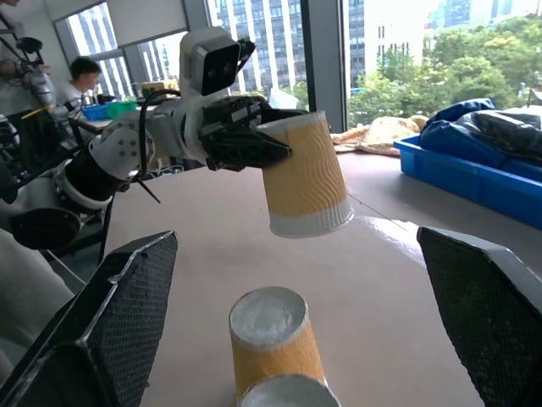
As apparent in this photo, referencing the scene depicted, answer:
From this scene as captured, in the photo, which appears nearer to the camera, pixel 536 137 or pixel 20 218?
pixel 20 218

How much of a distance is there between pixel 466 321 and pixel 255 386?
5.47 inches

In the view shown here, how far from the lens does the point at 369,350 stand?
0.937 ft

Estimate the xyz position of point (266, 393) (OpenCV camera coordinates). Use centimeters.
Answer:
(0.0, 10.3, 17.8)

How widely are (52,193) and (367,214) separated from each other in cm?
40.8

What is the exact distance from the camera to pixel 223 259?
444 millimetres

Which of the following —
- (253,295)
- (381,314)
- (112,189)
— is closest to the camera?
(253,295)

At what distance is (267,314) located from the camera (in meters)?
0.234

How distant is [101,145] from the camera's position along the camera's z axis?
34.8 cm

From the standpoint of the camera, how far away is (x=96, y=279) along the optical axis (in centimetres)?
6.9

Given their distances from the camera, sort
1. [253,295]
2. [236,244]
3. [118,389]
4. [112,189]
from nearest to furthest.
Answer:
[118,389], [253,295], [112,189], [236,244]

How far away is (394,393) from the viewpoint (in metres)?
0.249

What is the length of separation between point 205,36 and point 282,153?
0.125 metres

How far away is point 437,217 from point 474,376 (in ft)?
1.393

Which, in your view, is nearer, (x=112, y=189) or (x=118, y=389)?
(x=118, y=389)

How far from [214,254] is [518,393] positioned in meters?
0.412

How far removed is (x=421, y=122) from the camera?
0.722 m

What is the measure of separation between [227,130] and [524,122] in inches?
15.85

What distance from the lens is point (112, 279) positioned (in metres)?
0.068

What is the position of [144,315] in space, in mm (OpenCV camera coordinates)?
(-28, 26, 76)

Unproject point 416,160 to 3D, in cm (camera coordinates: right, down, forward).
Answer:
(25.0, -7.2, 55.3)

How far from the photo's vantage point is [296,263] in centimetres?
41.2

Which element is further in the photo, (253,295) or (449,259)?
(253,295)
